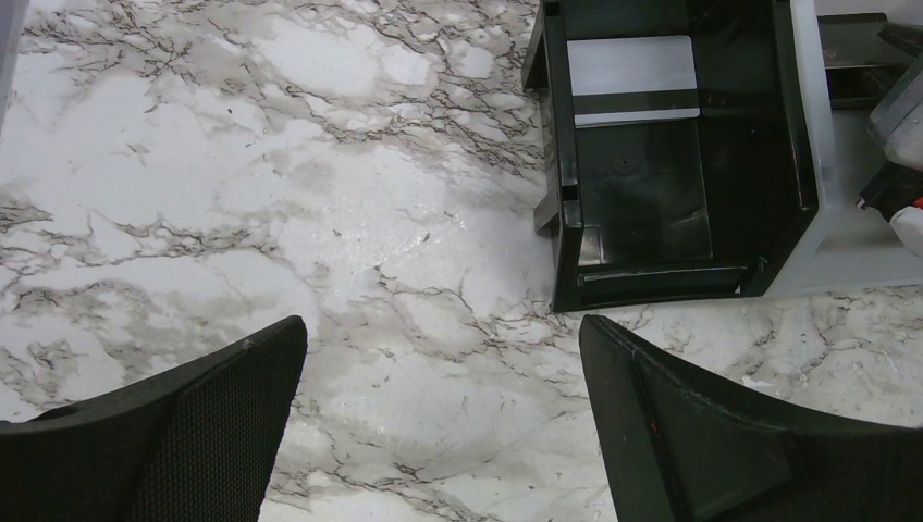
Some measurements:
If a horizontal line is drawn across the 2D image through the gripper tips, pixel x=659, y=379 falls below it.
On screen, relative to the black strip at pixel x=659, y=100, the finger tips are lower.
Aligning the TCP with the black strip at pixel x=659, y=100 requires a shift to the right.
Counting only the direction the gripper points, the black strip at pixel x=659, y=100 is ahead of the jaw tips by 185 mm.
